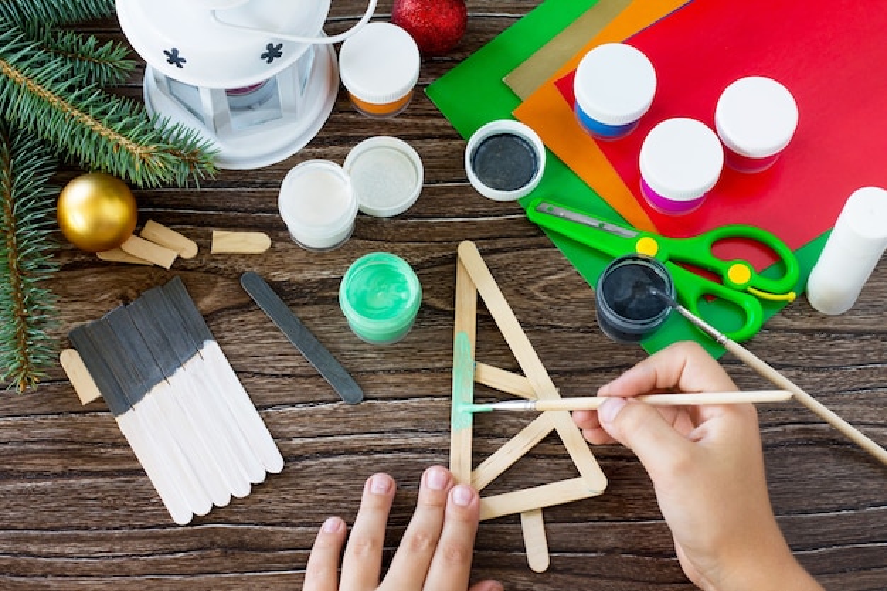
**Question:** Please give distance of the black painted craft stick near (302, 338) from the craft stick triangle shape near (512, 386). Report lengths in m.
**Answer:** 0.086

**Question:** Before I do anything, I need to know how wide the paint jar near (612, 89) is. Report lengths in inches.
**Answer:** 1.3

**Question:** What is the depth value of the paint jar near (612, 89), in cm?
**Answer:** 63.8

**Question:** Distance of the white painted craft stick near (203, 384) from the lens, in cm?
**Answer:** 62.1

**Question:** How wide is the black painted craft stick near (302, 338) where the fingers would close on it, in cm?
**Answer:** 0.9

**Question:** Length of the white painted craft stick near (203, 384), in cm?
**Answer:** 8.7

